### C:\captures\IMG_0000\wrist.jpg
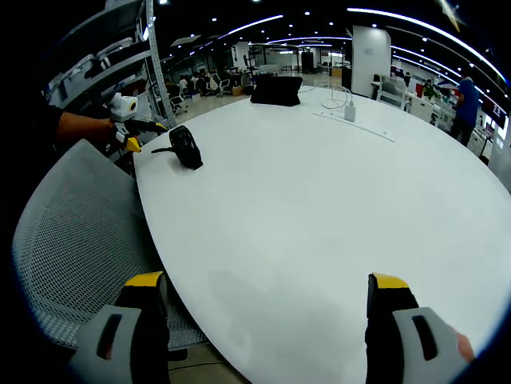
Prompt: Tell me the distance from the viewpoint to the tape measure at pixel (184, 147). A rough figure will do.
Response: 32 centimetres.

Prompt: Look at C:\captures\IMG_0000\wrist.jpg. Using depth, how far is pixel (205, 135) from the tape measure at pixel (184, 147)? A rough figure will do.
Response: 18 centimetres.

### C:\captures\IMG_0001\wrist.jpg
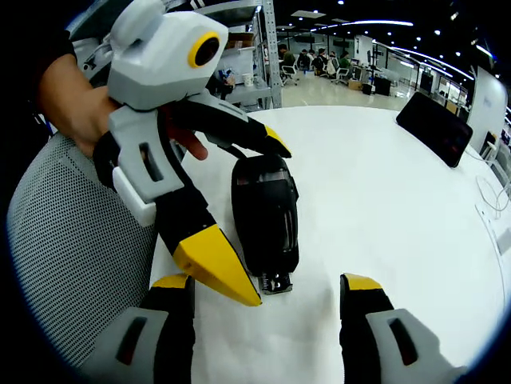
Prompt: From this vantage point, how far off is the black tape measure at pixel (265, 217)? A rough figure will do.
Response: 11 centimetres.

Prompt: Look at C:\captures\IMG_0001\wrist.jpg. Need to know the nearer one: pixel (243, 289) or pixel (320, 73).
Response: Pixel (243, 289).

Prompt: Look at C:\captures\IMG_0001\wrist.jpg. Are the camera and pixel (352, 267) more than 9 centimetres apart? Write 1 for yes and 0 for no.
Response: 1

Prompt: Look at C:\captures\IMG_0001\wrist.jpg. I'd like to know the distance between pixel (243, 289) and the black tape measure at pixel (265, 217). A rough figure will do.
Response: 5 centimetres.

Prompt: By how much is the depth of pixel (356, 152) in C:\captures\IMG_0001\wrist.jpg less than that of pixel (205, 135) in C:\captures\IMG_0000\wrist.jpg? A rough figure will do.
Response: 23 centimetres.

